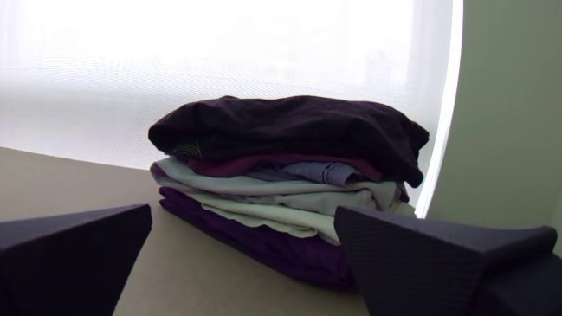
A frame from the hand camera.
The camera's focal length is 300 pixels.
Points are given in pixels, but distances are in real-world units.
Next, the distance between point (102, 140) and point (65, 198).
26.2cm

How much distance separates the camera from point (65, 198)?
36.0cm

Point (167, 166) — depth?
37.1cm

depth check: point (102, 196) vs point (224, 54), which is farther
point (224, 54)

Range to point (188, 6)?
53.7cm

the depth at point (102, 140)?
58.7cm

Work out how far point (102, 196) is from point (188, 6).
41.1cm

